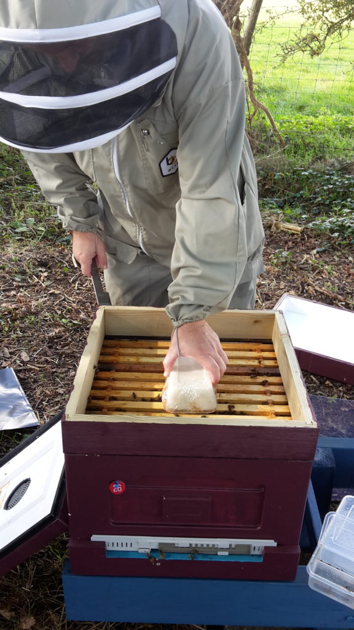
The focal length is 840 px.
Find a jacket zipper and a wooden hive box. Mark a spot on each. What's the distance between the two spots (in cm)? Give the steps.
Jacket zipper: pixel (126, 195), depth ≈ 187.5 cm
Wooden hive box: pixel (187, 457), depth ≈ 154.0 cm
Difference in the image plane ≈ 54.6 cm
Depth difference = 187.5 − 154.0 = 33.5 cm
Total distance = √(difference in the image plane² + depth difference²) = √(54.6² + 33.5²) = 64.1 cm
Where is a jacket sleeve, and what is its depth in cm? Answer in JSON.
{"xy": [207, 174], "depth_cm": 165.2}
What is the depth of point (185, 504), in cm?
158.7
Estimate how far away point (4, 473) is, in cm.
205.4
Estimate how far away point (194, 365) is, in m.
1.704
